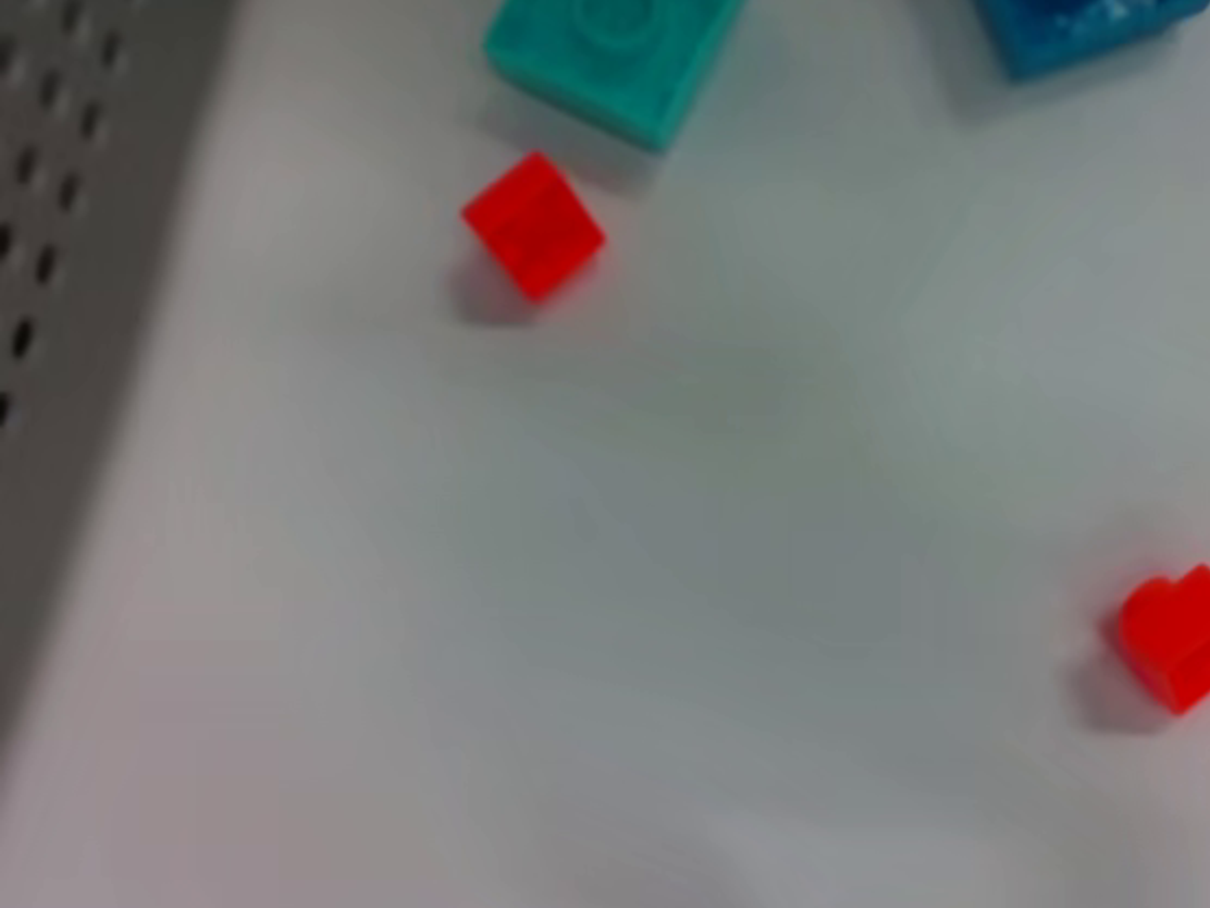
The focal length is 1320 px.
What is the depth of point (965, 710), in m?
0.199
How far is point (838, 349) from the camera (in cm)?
20.8
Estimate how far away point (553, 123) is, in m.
0.216
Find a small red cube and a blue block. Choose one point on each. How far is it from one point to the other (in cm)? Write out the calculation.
Small red cube: pixel (529, 218), depth ≈ 20.0 cm
Blue block: pixel (625, 1), depth ≈ 20.8 cm
Gap in the image plane ≈ 3.8 cm
Depth gap = 20.8 - 20.0 = 0.8 cm
Total distance = sqrt(gap in the image plane^2 + depth gap^2) = sqrt(3.8^2 + 0.8^2) = 3.9 cm
